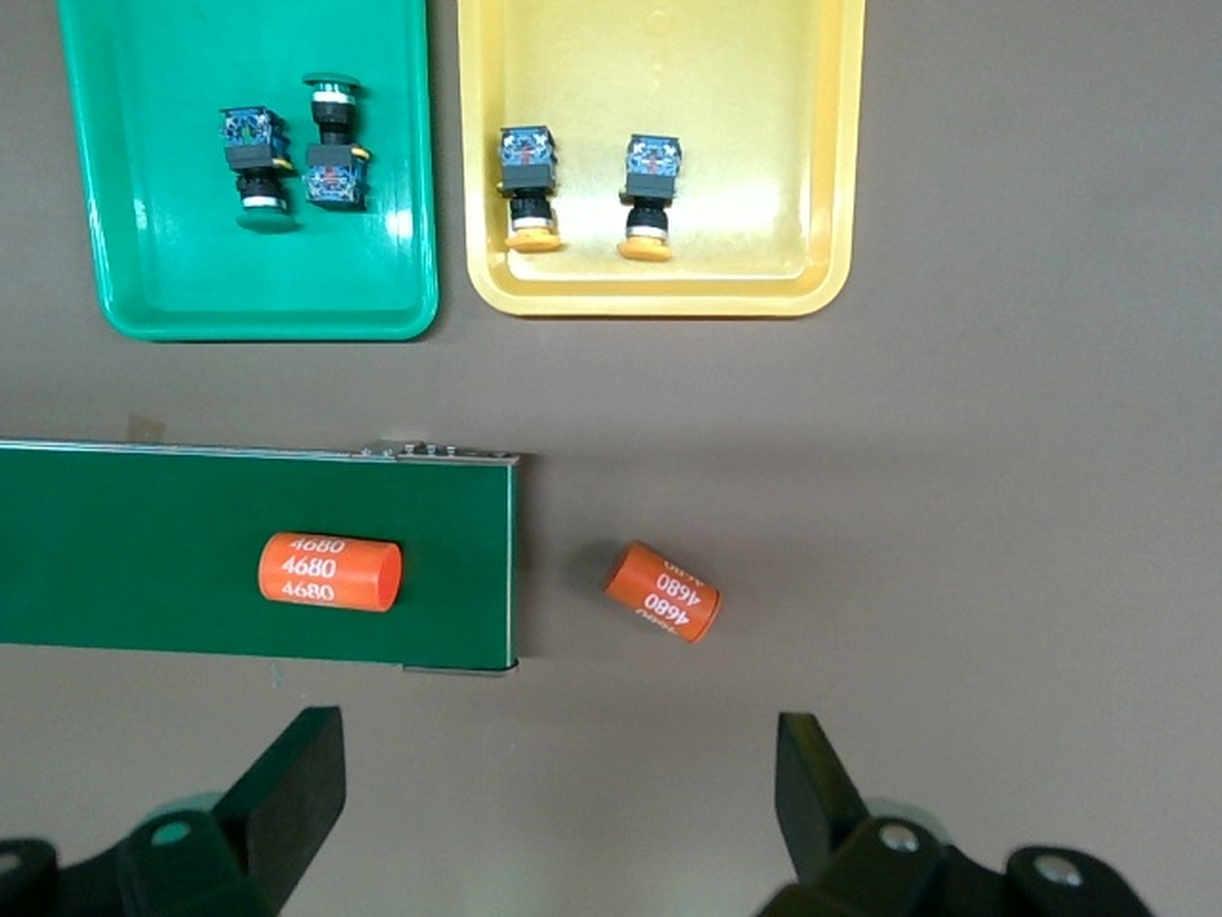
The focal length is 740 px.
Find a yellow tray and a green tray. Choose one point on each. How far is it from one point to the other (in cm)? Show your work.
Yellow tray: pixel (753, 85), depth ≈ 51.1 cm
Green tray: pixel (155, 65), depth ≈ 52.8 cm
Gap across the image ≈ 42.8 cm
Depth gap = 52.8 − 51.1 = 1.7 cm
Total distance = √(gap across the image² + depth gap²) = √(42.8² + 1.7²) = 42.8 cm
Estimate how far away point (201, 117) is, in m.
0.534
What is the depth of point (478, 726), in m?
0.618
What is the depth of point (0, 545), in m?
0.530
